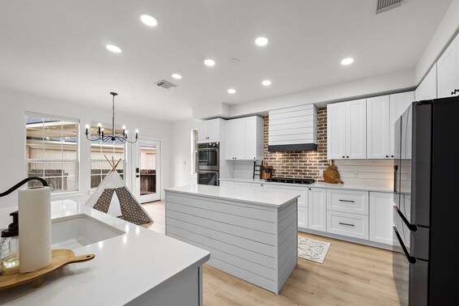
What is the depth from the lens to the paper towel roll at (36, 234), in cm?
69.3
